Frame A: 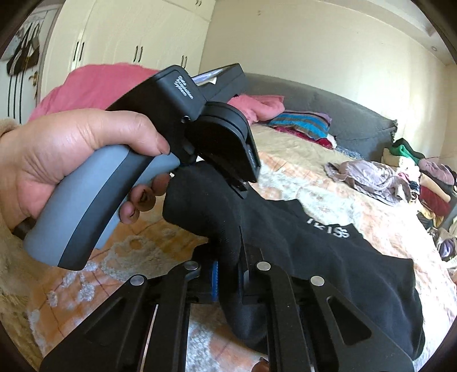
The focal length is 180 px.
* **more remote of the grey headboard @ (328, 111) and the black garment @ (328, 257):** the grey headboard
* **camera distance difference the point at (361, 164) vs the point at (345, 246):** 382 mm
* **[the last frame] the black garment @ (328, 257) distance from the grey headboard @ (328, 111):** 1909 mm
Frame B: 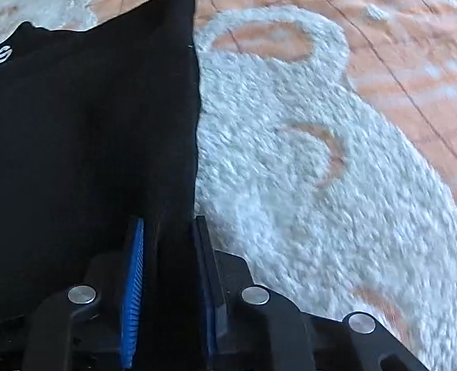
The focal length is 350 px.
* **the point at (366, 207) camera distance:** 135 mm
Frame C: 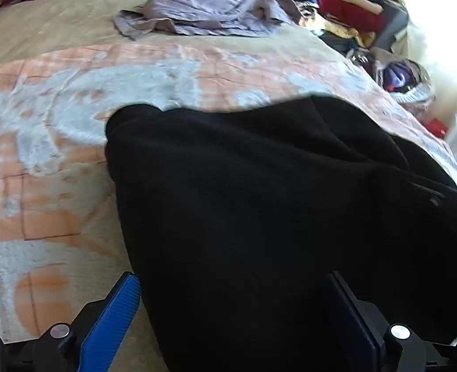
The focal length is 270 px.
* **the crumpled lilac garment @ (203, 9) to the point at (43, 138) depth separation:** 329 mm
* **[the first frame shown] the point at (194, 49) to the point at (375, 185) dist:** 2856 mm
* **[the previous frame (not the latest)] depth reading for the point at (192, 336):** 107 mm
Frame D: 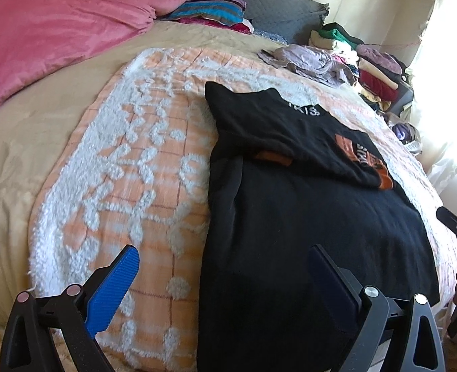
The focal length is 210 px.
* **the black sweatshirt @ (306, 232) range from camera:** 186 mm
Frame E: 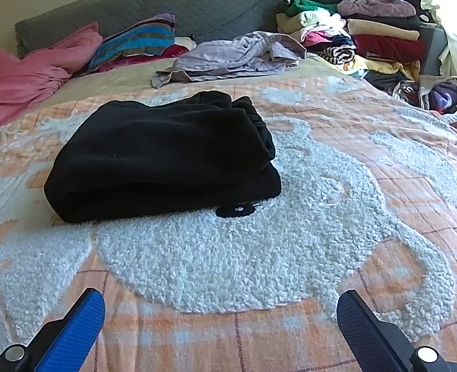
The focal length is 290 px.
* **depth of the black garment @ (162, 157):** 219 mm
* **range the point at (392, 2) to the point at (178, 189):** 2062 mm
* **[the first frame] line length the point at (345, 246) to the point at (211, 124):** 272 mm
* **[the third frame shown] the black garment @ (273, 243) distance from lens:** 126 mm
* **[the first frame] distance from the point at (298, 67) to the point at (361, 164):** 1789 mm
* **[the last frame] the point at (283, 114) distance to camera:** 431 mm
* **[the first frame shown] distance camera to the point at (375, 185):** 559 mm
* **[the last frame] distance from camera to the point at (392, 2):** 1407 mm
